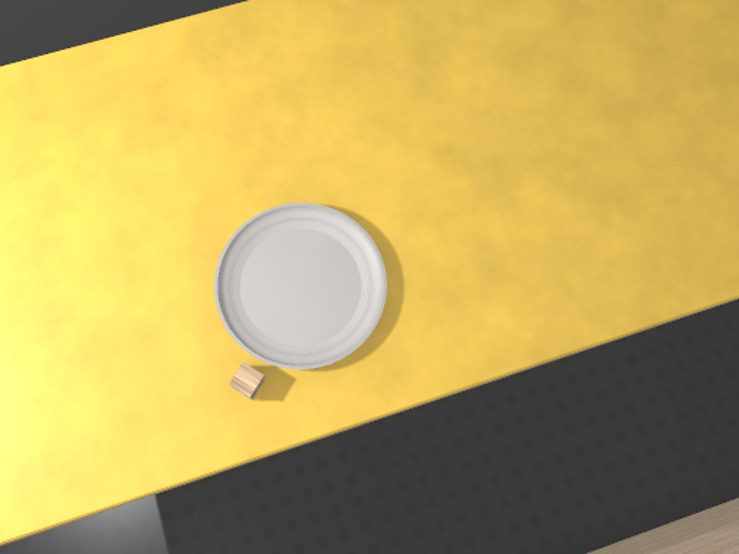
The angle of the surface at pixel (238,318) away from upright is 69°.
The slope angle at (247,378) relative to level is 0°.
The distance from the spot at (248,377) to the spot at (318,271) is 13.8 cm.
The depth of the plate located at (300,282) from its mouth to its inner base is 1.1 cm.
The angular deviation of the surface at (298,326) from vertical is 90°.
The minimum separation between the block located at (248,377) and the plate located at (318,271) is 1.1 cm.
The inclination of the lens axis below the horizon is 73°.
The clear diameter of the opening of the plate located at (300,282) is 17.6 cm.
